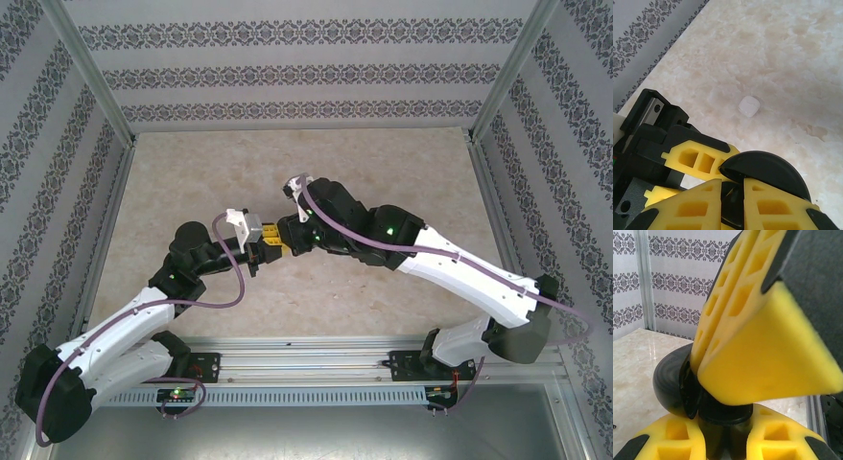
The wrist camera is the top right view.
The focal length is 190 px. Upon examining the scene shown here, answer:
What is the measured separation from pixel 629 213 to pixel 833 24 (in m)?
0.551

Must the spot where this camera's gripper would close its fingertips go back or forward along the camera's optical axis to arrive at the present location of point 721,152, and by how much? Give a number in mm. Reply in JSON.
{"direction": "forward", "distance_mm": 19}

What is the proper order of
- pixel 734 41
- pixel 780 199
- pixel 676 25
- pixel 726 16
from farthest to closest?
pixel 676 25
pixel 726 16
pixel 734 41
pixel 780 199

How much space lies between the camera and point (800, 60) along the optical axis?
0.452 meters

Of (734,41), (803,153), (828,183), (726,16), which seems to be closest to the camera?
(828,183)

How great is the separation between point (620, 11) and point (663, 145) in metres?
0.584

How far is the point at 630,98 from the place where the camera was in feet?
1.966

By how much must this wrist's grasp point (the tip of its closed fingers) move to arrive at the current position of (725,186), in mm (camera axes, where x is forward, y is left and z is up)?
(8, 4, -2)

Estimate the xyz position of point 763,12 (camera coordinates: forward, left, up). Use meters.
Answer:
(0.553, -0.104, 0.302)

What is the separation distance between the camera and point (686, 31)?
0.635 m

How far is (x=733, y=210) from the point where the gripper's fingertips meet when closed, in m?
0.011

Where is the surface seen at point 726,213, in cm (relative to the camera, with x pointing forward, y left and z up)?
(9.2, 0.1, -4.8)

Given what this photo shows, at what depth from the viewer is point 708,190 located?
7.8 cm

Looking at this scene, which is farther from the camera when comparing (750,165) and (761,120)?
(761,120)

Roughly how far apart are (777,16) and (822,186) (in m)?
0.453

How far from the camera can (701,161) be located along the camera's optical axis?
0.112 metres

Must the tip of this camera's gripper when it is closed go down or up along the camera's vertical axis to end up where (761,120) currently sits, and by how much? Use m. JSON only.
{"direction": "up", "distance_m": 0.024}

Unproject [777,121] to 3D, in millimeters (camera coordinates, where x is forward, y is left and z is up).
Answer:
(415, -109, -14)

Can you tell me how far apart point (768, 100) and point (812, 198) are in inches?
8.69

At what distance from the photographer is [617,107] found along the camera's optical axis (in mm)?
654

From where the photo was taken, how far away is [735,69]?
1.660 feet

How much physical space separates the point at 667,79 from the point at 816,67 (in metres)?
0.415

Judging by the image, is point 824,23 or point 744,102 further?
point 824,23

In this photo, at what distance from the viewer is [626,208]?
0.112 m

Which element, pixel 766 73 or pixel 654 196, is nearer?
pixel 654 196

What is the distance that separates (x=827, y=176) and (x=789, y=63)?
27.0 centimetres

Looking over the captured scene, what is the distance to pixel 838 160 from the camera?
347mm
